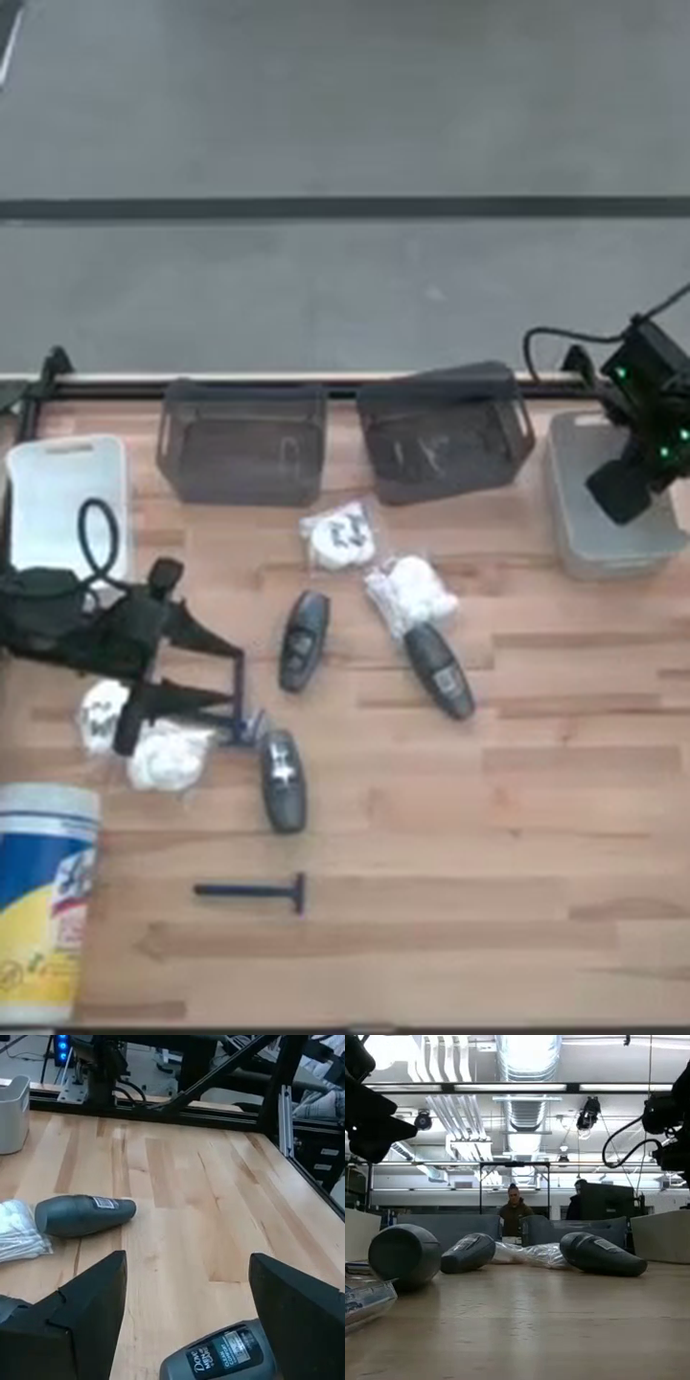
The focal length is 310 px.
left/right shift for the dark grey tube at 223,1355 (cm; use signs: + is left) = -3
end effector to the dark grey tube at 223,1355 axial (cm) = 7
